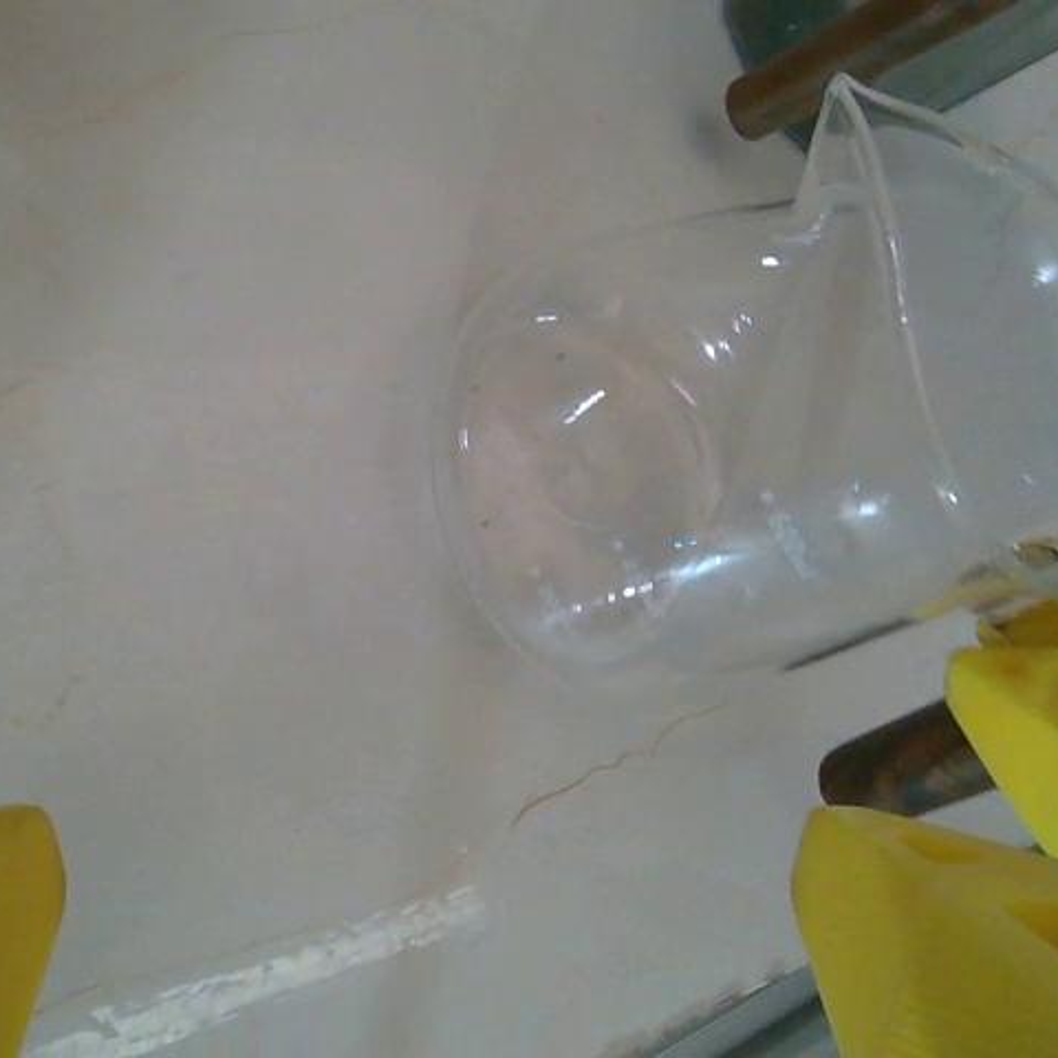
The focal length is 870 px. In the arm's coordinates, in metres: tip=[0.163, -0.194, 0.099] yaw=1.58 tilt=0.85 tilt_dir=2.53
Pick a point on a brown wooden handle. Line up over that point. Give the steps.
Brown wooden handle: at (882, 34)
Spot straight below the gripper: (180, 790)
Offset right in the image ≈ 0.151 m
Offset up in the image ≈ 0.184 m
Image right, in the arm's axes = (cos(yaw), sin(yaw)) = (cos(1.58), sin(1.58)) = (-0.009, 1.000)
Image up, in the arm's axes = (-sin(yaw), cos(yaw)) = (-1.000, -0.009)
Move = offset right * image right + offset up * image up = 0.151 * (-0.009, 1.000) + 0.184 * (-1.000, -0.009) = (-0.185, 0.149) m
Goal = tip + move = (0.163, -0.194) + (-0.185, 0.149) = (-0.022, -0.045) m
Length of the move = sqrt((-0.185)^2 + 0.149^2) = 0.238 m
Lined up before moving (within 0.02 m)? 0.238 >= 0.02, so no
